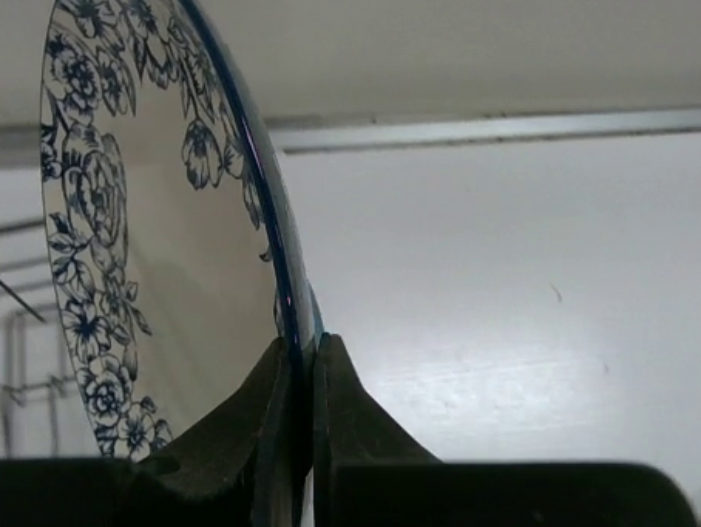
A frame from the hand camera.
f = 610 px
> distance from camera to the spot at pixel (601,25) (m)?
roughly 0.511 meters
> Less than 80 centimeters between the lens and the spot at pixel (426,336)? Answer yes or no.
yes
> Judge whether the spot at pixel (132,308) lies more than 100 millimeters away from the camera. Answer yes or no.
yes
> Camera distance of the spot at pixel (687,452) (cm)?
roughly 45.5 centimeters
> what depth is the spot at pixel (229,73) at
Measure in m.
roughly 0.130 meters
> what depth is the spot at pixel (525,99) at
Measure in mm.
roughly 586 millimeters
